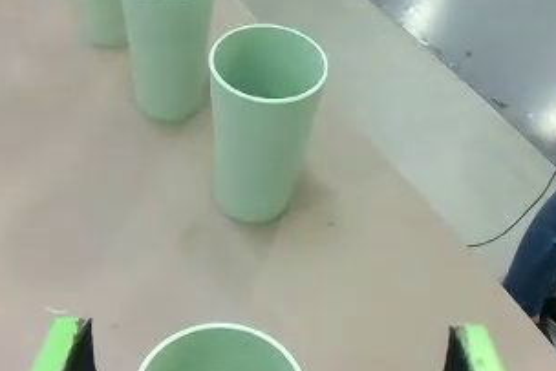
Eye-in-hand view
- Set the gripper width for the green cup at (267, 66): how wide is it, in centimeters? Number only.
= 7.3
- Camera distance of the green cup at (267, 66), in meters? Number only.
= 0.531
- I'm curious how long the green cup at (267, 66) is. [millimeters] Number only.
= 169
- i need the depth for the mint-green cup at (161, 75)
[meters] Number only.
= 0.607
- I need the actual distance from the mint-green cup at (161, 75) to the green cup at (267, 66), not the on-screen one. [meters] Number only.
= 0.121
